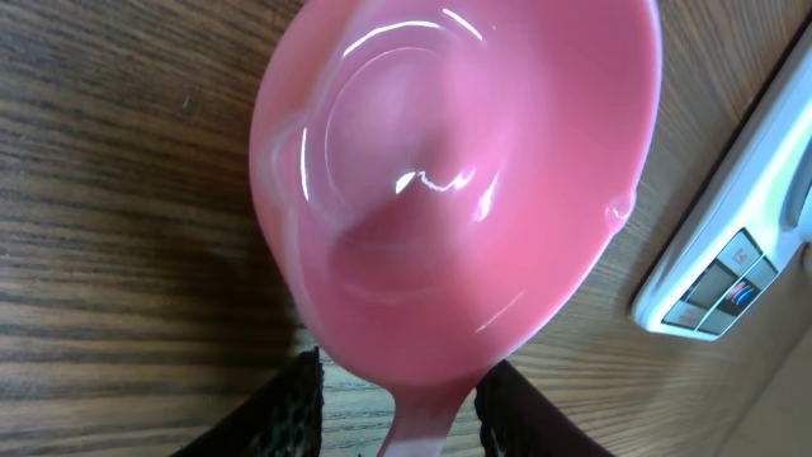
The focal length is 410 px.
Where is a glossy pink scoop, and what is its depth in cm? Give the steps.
Pixel: (457, 191)
Edges: (261, 228), (619, 228)
Size in the image = 619 − 261 = 358 px
True size ≈ 7.6 cm
Depth = focal length × true size / size in the image = 410 × 7.6 / 358 = 8.7 cm
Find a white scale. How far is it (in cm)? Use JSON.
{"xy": [736, 216], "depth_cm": 17.7}
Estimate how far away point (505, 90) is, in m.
0.09
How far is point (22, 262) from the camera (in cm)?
6.2
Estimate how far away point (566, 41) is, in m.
0.08
